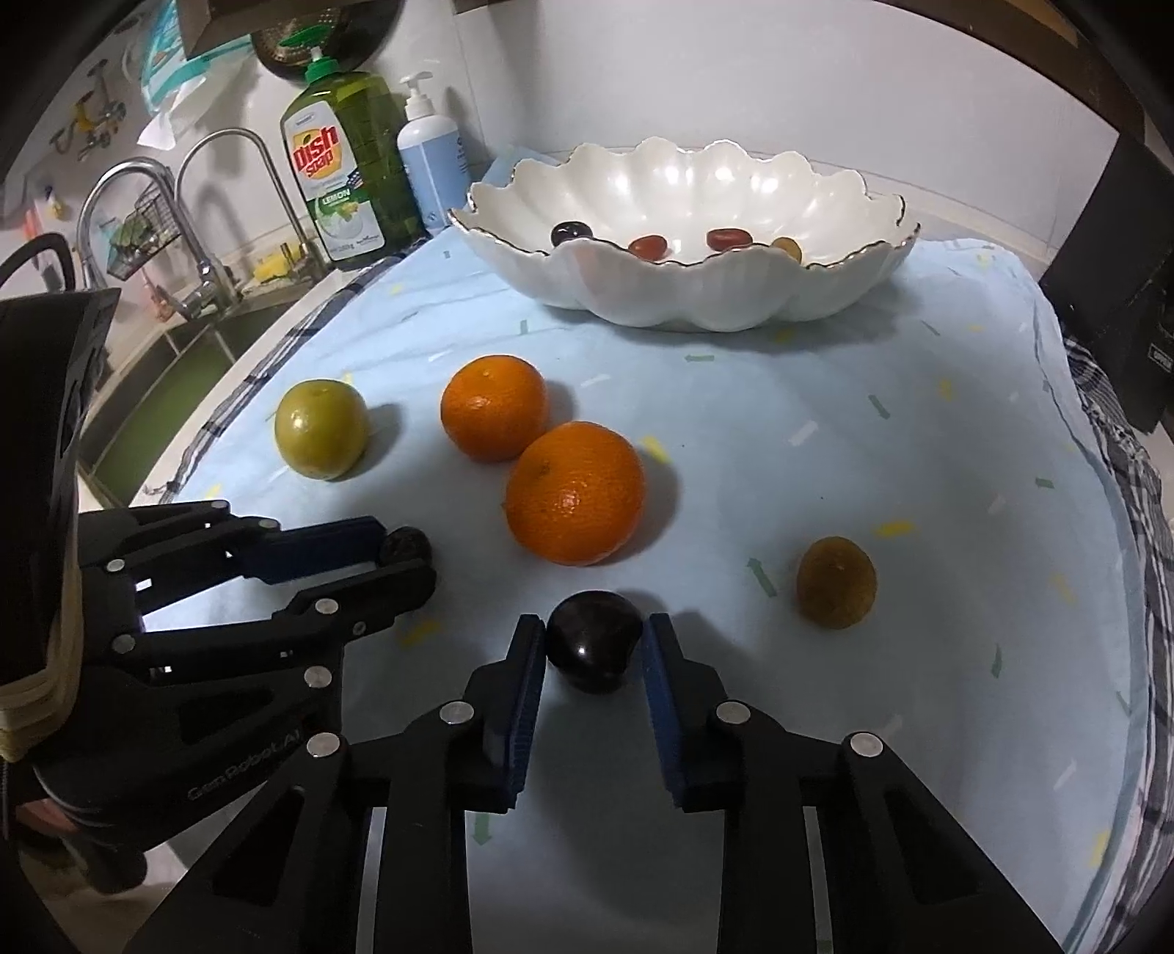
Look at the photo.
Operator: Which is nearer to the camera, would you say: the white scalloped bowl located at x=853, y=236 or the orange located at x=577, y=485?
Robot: The orange
